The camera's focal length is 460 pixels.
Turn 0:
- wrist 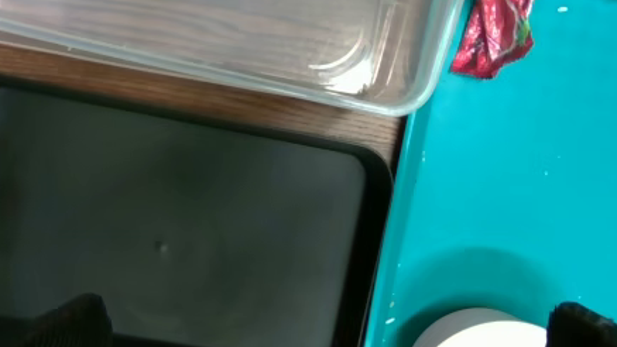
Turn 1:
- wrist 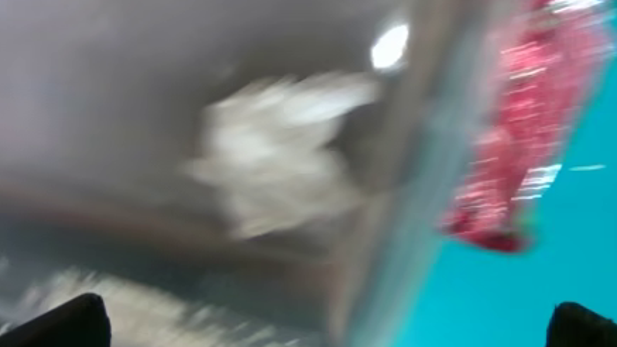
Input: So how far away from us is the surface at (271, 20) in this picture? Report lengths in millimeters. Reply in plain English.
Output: Roughly 226 millimeters from the viewpoint.
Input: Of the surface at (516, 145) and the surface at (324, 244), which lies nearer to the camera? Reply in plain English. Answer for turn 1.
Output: The nearer one is the surface at (516, 145).
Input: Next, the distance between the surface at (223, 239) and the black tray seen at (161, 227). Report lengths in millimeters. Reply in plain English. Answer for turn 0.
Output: 42 millimeters
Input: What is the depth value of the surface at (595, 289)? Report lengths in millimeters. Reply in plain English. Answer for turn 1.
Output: Looks like 254 millimeters.
